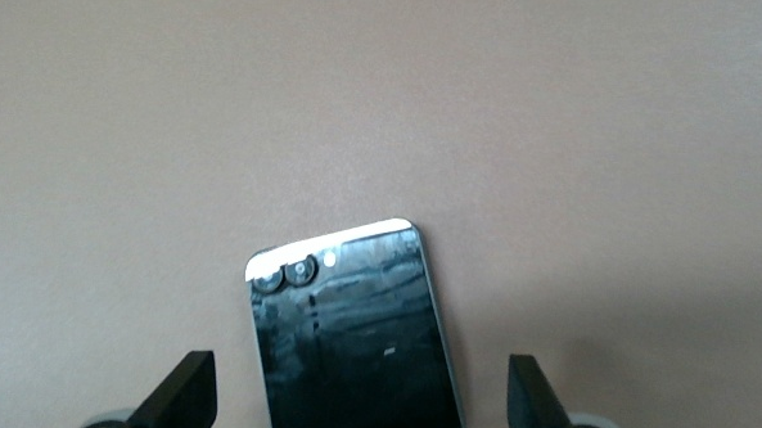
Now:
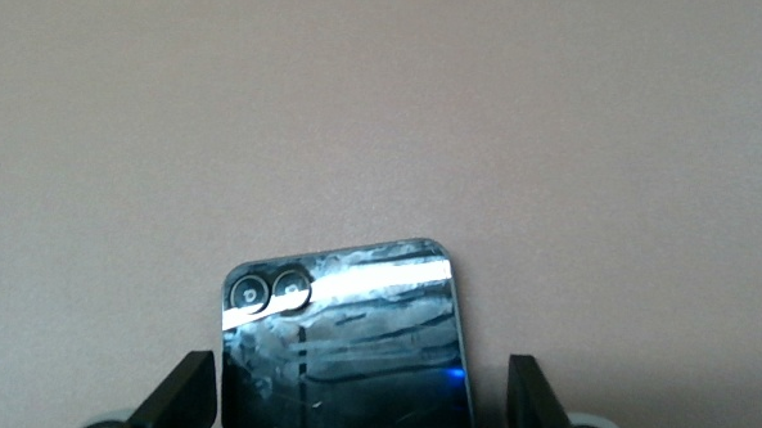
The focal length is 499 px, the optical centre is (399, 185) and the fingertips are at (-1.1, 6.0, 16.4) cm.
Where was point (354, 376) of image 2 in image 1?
[355, 327]
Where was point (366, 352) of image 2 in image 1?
[362, 308]
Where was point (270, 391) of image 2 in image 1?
[293, 344]
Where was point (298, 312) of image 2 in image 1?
[307, 284]
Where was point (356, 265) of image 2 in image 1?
[347, 244]
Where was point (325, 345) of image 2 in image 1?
[331, 306]
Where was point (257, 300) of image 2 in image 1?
[274, 278]
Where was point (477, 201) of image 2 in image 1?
[437, 181]
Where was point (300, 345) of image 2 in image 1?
[311, 308]
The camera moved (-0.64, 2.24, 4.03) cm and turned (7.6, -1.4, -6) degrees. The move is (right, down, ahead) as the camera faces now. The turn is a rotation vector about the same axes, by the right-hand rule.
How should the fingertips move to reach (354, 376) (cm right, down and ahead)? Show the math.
Match in image 1: (355, 327)
Lens distortion: small
With the camera's turn undone = (355, 327) rotated by (-7.6, 1.4, 6) degrees = (347, 396)
Disparity in y = 396 - 376 = 20 px
Pixels from centre = 396 - 185 = 211 px
Depth = (focal length * move down - pixels from centre * move ahead) / disparity = (499 * 2.24 - 211 * 4.03) / 20 = (1117.76 - 850.33) / 20 = 267.43 / 20 = 13.4 cm
Right of the camera = (x - centre x) * depth / focal length = (354 - 399) * 13.4 / 499 = -1.2 cm
Down from the camera = (y - centre y) * depth / focal length = (376 - 185) * 13.4 / 499 = 5.1 cm
From the fingertips = (right, down, depth) - fingertips = (-1.2, 5.1, 13.4) - (-1.1, 6.0, 16.4) = (-0.1, -0.9, -3.0) cm
Between the fingers? maybe
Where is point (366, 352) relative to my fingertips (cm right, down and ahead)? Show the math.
Match in image 1: (362, 308)
Lens distortion: small
With the camera's turn undone = (362, 308) rotated by (-7.6, 1.4, 6) degrees = (356, 376)
Disparity in y = 376 - 352 = 24 px
Pixels from centre = 376 - 185 = 191 px
Depth = (focal length * move down - pixels from centre * move ahead) / disparity = (499 * 2.24 - 191 * 4.03) / 24 = (1117.76 - 769.73) / 24 = 348.03 / 24 = 14.5 cm
Right of the camera = (x - centre x) * depth / focal length = (366 - 399) * 14.5 / 499 = -1.0 cm
Down from the camera = (y - centre y) * depth / focal length = (352 - 185) * 14.5 / 499 = 4.9 cm
From the fingertips = (right, down, depth) - fingertips = (-1.0, 4.9, 14.5) - (-1.1, 6.0, 16.4) = (0.1, -1.1, -1.9) cm
Between the fingers? maybe
